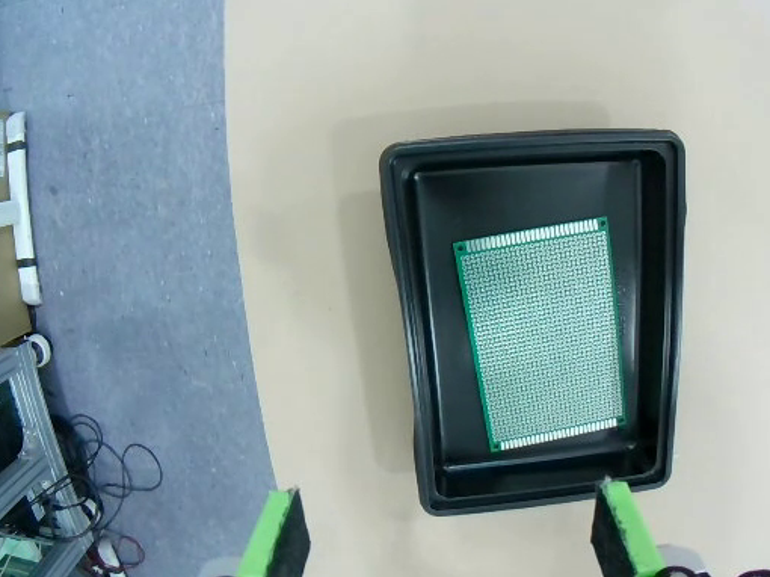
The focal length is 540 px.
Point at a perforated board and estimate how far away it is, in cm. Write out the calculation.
Pixel: (541, 334)
Edges: (472, 348), (618, 321)
Size in the image = sqrt((618 - 472)^2 + (348 - 321)^2) = 148 px
True size ≈ 8.0 cm
Depth = focal length * true size / size in the image = 540 * 8.0 / 148 = 29.2 cm
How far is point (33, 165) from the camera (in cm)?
102.6
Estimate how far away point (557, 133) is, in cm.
22.2
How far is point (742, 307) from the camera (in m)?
0.287
